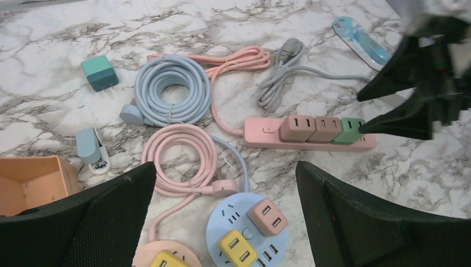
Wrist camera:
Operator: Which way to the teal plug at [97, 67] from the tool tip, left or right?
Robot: Pretty sure it's left.
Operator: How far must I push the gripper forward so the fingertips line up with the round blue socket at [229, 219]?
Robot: Still 3.7 centimetres.
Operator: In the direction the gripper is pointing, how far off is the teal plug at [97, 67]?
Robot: The teal plug at [97, 67] is 24.5 centimetres ahead.
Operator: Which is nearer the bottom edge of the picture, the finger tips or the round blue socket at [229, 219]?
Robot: The round blue socket at [229, 219] is closer to the bottom edge than the finger tips.
